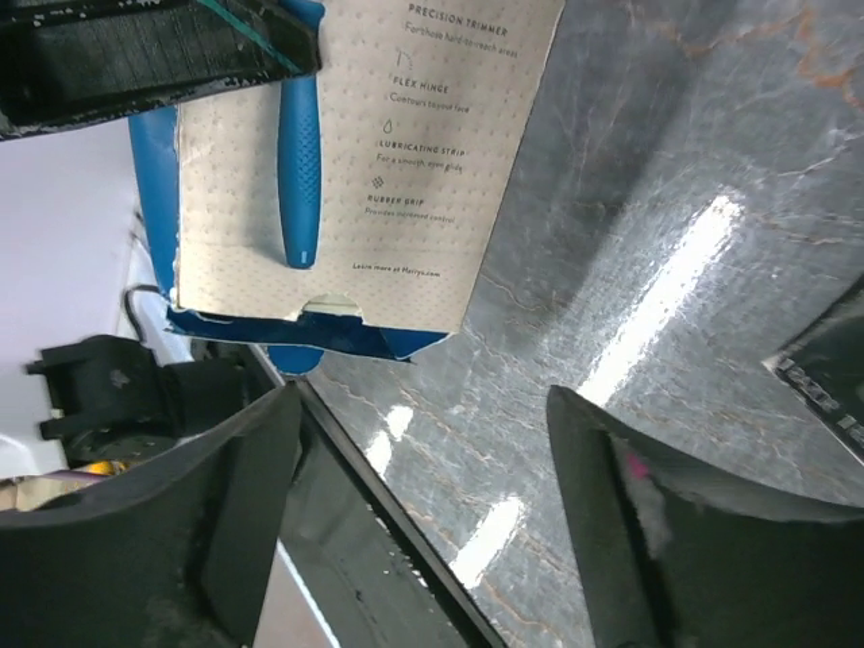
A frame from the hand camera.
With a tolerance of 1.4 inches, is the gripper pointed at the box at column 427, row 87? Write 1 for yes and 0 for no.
0
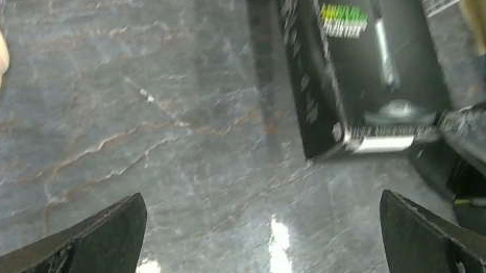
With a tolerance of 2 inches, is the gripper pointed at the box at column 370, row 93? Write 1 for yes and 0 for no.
0
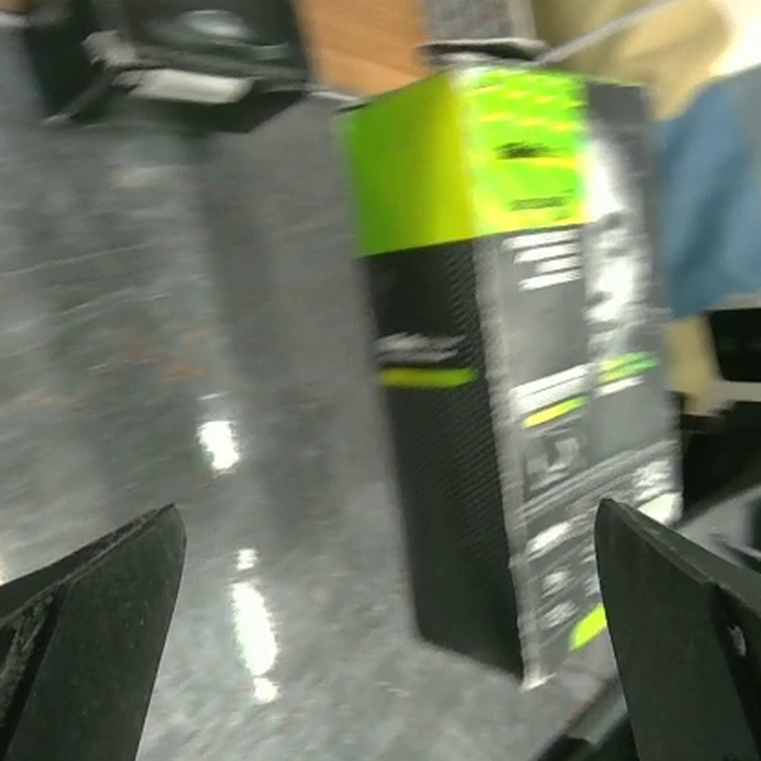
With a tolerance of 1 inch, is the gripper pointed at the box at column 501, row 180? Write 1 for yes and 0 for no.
0
